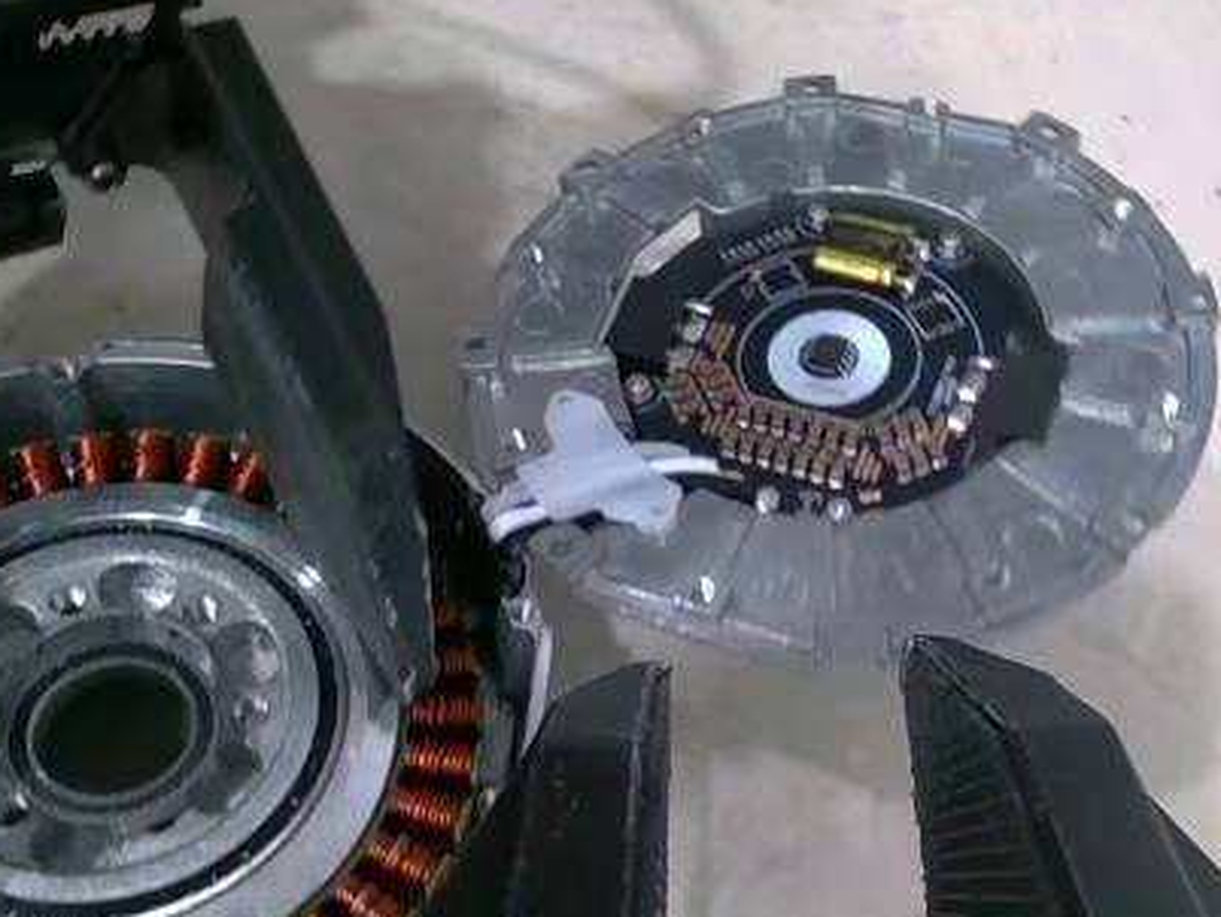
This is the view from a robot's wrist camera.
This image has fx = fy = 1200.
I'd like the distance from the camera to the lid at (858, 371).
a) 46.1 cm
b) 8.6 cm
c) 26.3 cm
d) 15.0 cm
d) 15.0 cm
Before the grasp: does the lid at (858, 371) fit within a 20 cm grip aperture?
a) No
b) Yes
b) Yes
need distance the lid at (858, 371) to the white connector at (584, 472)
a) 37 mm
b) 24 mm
a) 37 mm
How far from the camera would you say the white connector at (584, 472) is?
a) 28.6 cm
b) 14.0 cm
b) 14.0 cm
